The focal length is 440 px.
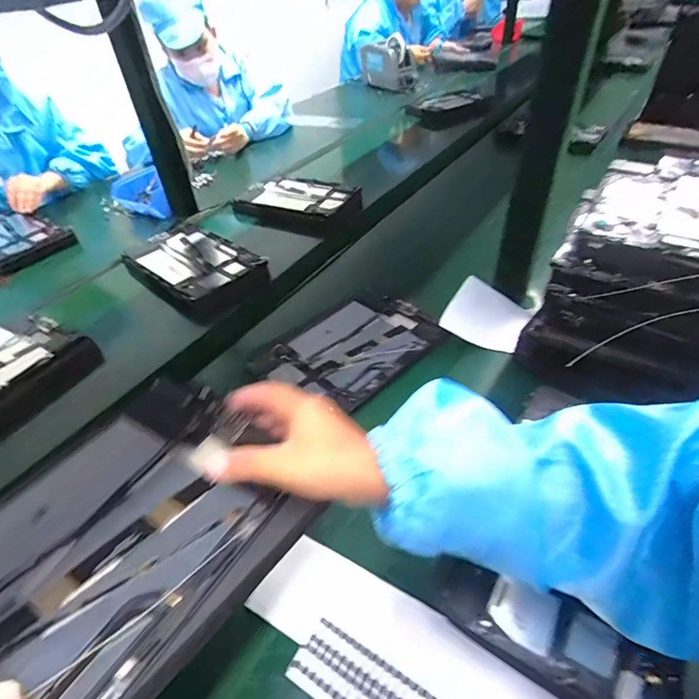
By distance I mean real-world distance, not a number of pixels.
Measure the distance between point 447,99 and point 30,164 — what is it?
1210 millimetres

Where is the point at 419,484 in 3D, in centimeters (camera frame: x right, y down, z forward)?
(4.0, 7.6, 24.9)

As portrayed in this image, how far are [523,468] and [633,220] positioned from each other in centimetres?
28.2

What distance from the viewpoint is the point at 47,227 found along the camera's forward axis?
34.22 inches

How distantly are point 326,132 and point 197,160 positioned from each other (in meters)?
0.523

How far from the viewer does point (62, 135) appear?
1.044 m

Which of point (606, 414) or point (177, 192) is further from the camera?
point (177, 192)

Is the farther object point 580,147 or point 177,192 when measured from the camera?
point 580,147

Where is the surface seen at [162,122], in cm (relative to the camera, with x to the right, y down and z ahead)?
(-34.0, -41.3, 79.7)

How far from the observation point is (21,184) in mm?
924

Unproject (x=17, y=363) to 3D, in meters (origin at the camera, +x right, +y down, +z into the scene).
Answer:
(-0.447, 0.019, 0.591)

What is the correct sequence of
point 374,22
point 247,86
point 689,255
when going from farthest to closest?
point 374,22 → point 247,86 → point 689,255

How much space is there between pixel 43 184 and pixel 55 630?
1.017 meters

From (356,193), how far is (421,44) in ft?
4.617

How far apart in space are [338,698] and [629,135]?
1373 mm

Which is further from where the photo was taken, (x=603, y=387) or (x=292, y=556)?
(x=603, y=387)

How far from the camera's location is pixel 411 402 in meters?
0.284

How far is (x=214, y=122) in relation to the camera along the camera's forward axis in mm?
1355

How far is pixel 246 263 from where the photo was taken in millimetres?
740

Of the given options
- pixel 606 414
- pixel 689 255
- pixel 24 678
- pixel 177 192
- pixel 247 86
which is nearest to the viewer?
pixel 24 678

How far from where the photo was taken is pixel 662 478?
23.4 cm

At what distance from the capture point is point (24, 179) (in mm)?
935

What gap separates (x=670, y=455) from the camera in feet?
0.773
